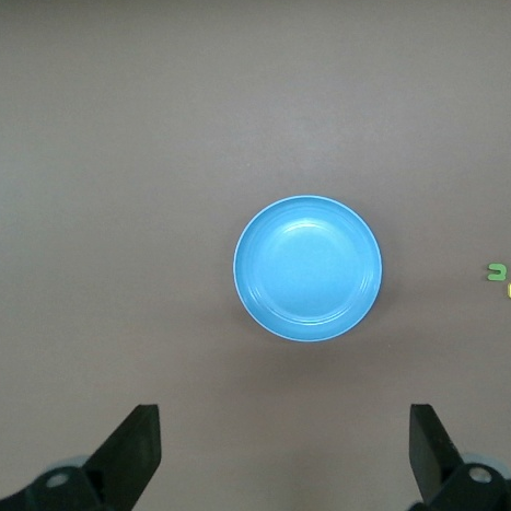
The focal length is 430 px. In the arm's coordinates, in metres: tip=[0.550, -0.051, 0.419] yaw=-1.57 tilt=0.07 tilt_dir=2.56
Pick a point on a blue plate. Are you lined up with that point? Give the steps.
Blue plate: pixel (309, 268)
Going straight down, the gripper lands at: (317, 253)
Error right in the picture ≈ -0.012 m
Error up in the picture ≈ -0.020 m
Picture right, in the arm's axes = (cos(yaw), sin(yaw)) = (cos(-1.57), sin(-1.57)) = (0.001, -1.000)
Picture up, in the arm's axes = (-sin(yaw), cos(yaw)) = (1.000, 0.001)
Move = error right · picture right + error up · picture up = -0.012 · (0.001, -1.000) + (-0.020) · (1.000, 0.001) = (-0.020, 0.012) m
Goal = tip + move = (0.550, -0.051) + (-0.020, 0.012) = (0.530, -0.039) m
Distance to move = √((-0.020)² + 0.012²) = 0.023 m
Lined up (within 0.02 m)? 0.023 ≥ 0.02, so no
